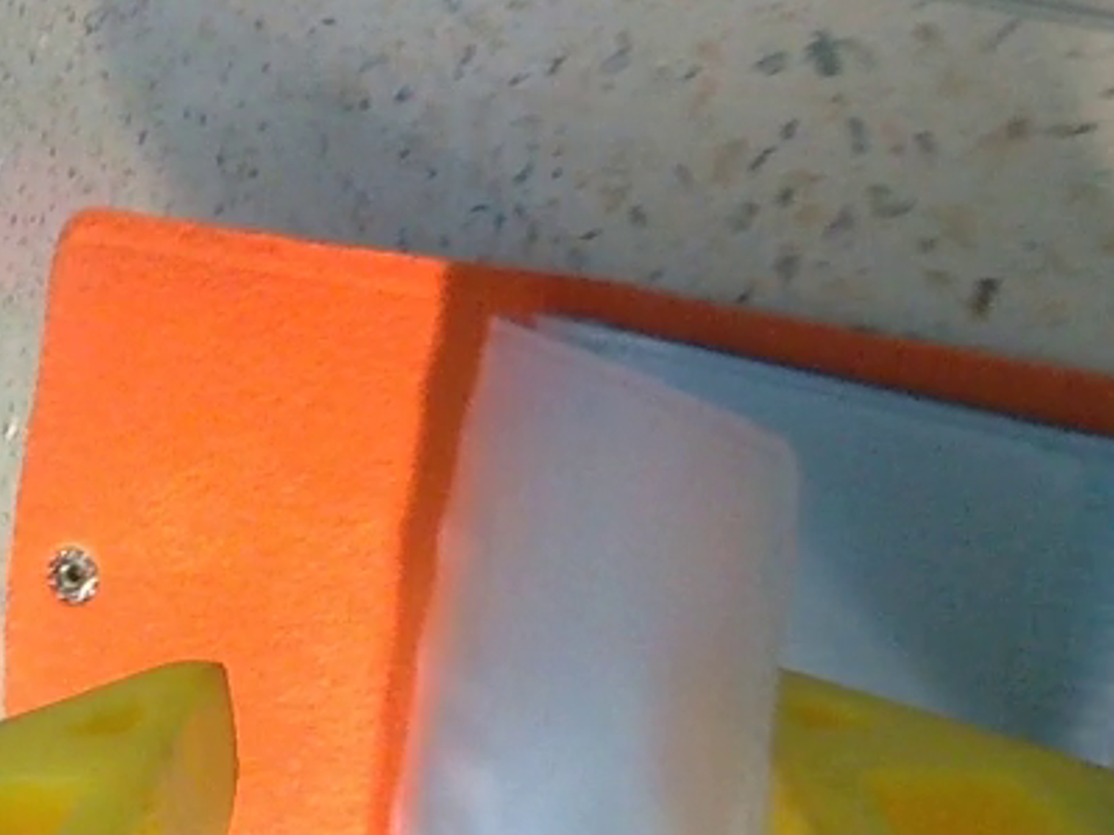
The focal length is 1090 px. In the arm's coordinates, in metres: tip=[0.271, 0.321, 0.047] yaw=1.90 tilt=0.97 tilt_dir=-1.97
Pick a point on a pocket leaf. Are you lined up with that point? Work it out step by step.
Pocket leaf: at (594, 638)
Where the gripper would land if it went straight down: (593, 685)
Error right in the image ≈ -0.001 m
Error up in the image ≈ 0.004 m
Image right, in the arm's axes = (cos(yaw), sin(yaw)) = (cos(1.90), sin(1.90)) = (-0.323, 0.946)
Image up, in the arm's axes = (-sin(yaw), cos(yaw)) = (-0.946, -0.323)
Move = error right * image right + error up * image up = -0.001 * (-0.323, 0.946) + 0.004 * (-0.946, -0.323) = (-0.003, -0.002) m
New position = tip + move = (0.271, 0.321) + (-0.003, -0.002) = (0.268, 0.319) m
Length of the move = sqrt((-0.003)^2 + (-0.002)^2) = 0.004 m
Lined up (within 0.02 m)? 0.004 < 0.02, so yes
